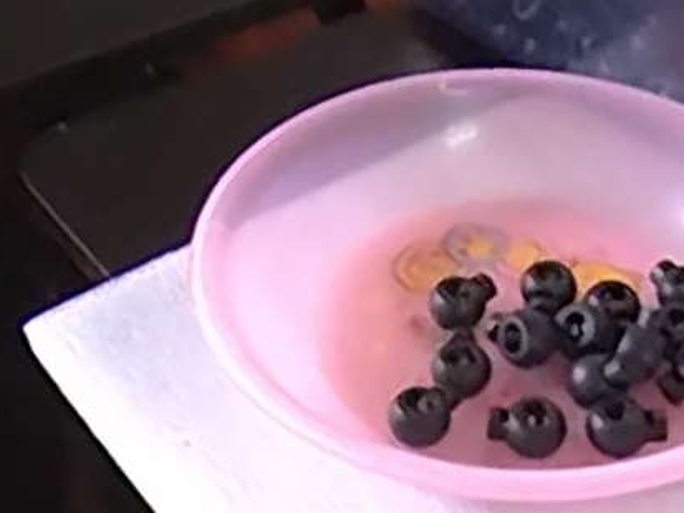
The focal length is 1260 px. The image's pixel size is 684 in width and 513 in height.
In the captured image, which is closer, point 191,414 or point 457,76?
point 191,414

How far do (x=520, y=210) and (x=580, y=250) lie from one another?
25 mm

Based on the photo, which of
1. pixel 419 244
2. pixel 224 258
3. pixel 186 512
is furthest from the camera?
pixel 419 244

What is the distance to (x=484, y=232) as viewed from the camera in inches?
17.20

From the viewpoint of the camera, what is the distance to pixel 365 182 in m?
0.440

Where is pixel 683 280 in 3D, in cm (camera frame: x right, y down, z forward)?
(10.9, 0.8, 40.4)

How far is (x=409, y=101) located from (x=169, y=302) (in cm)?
11.2

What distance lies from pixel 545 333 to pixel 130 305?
0.138 m

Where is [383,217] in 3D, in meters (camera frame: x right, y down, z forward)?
(0.014, -0.013, 0.437)

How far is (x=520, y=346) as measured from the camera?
379 millimetres

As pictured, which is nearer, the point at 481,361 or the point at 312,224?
the point at 481,361

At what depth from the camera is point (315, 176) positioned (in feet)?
1.430

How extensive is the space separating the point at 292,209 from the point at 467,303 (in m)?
0.069

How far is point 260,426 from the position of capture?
0.375 meters

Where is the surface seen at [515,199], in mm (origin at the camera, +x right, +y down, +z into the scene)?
(61, -20, 442)

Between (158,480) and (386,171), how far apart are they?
141 mm

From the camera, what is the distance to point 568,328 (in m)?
0.383

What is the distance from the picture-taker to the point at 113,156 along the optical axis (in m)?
0.544

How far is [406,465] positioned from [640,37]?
0.721 ft

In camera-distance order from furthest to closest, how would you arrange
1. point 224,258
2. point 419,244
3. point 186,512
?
point 419,244, point 224,258, point 186,512

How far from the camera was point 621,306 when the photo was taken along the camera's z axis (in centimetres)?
39.2

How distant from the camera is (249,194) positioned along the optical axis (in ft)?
1.370

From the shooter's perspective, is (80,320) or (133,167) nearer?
(80,320)
